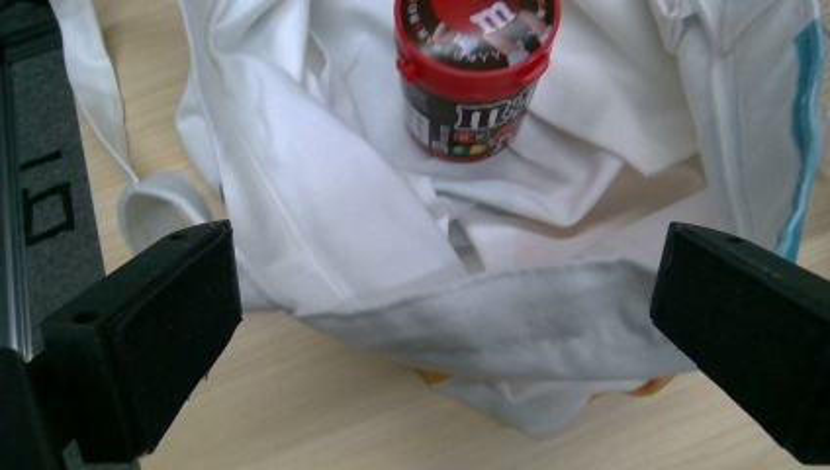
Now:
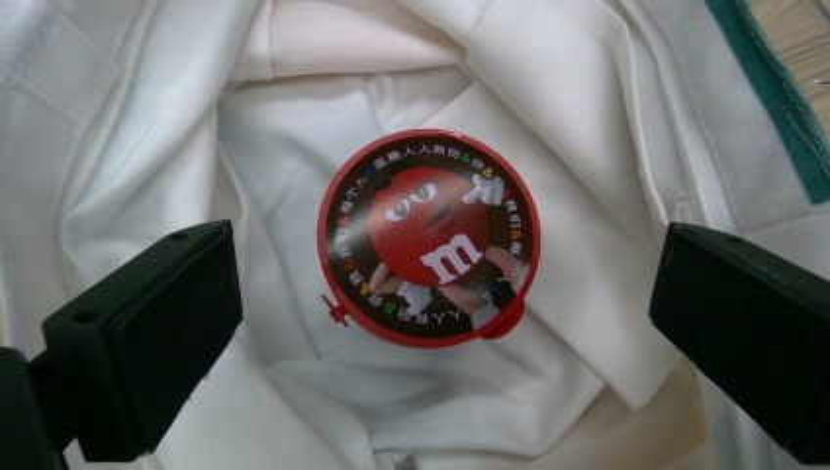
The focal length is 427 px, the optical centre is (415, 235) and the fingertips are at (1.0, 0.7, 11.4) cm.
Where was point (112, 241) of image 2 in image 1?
[244, 55]
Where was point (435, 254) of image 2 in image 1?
[481, 14]
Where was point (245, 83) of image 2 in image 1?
out of view
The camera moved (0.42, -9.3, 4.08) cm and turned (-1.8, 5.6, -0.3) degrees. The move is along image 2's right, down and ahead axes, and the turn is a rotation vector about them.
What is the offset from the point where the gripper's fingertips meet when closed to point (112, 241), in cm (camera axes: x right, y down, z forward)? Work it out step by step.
In image 1: (244, 55)
Lens distortion: small
With the camera's turn undone = (244, 55) rotated by (1.8, -5.6, 0.3) degrees = (192, 29)
Disparity in y = 29 − 241 = -212 px
Pixels from centre = 29 − 235 = -206 px
Depth = (focal length × move down − pixels from centre × move ahead) ÷ disparity = (427 × (-9.3) − (-206) × 4.08) ÷ (-212) = (-3971.1 − (-840.48)) ÷ (-212) = -3130.62 ÷ (-212) = 14.8 cm
Right of the camera = (x − centre x) × depth ÷ focal length = (112 − 415) × 14.8 ÷ 427 = -10.5 cm
Down from the camera = (y − centre y) × depth ÷ focal length = (241 − 235) × 14.8 ÷ 427 = 0.2 cm
From the fingertips = (right, down, depth) − fingertips = (-10.5, 0.2, 14.8) − (1.0, 0.7, 11.4) = (-11.5, -0.5, 3.4) cm
Is that point where the fingertips would close? no
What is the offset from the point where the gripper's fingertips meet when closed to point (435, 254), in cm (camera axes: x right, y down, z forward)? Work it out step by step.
In image 1: (481, 14)
Lens distortion: small
With the camera's turn undone = (481, 14) rotated by (1.8, -5.6, 0.3) degrees = (441, -1)
Disparity in y = -1 − 254 = -255 px
Pixels from centre = -1 − 235 = -236 px
Depth = (focal length × move down − pixels from centre × move ahead) ÷ disparity = (427 × (-9.3) − (-236) × 4.08) ÷ (-255) = (-3971.1 − (-962.88)) ÷ (-255) = -3008.22 ÷ (-255) = 11.8 cm
Right of the camera = (x − centre x) × depth ÷ focal length = (435 − 415) × 11.8 ÷ 427 = 0.6 cm
Down from the camera = (y − centre y) × depth ÷ focal length = (254 − 235) × 11.8 ÷ 427 = 0.5 cm
From the fingertips = (right, down, depth) − fingertips = (0.6, 0.5, 11.8) − (1.0, 0.7, 11.4) = (-0.4, -0.2, 0.4) cm
Is that point where the fingertips would close? yes
